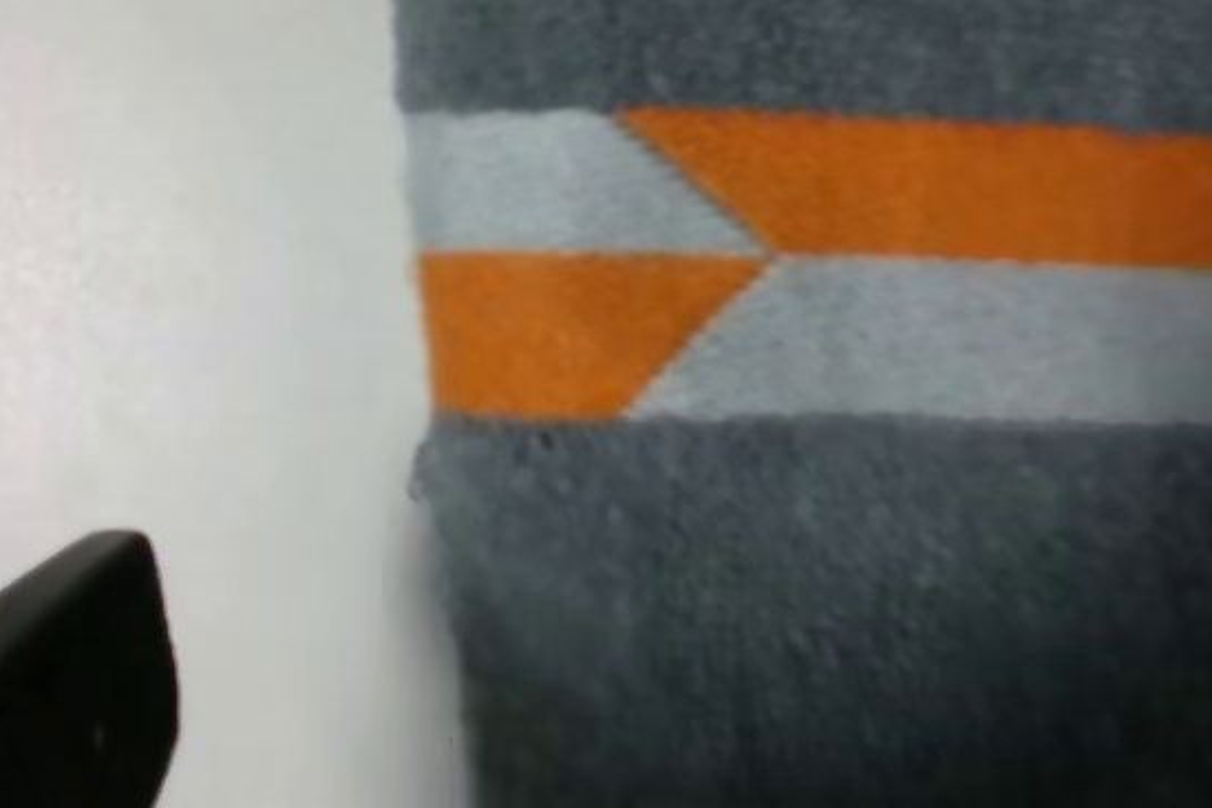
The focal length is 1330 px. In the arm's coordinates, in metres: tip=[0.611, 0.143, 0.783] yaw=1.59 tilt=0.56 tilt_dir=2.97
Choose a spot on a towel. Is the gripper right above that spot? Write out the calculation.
Towel: pixel (888, 113)
Where the gripper would land: (682, 588)
Gap right in the image ≈ 0.023 m
Gap up in the image ≈ 0.052 m
Image right, in the arm's axes = (cos(yaw), sin(yaw)) = (cos(1.59), sin(1.59)) = (-0.019, 1.000)
Image up, in the arm's axes = (-sin(yaw), cos(yaw)) = (-1.000, -0.019)
Move = gap right × image right + gap up × image up = 0.023 × (-0.019, 1.000) + 0.052 × (-1.000, -0.019) = (-0.052, 0.022) m
Goal = tip + move = (0.611, 0.143) + (-0.052, 0.022) = (0.559, 0.165) m
Distance to move = √((-0.052)² + 0.022²) = 0.056 m
Lined up (within 0.02 m)? 0.056 ≥ 0.02, so no
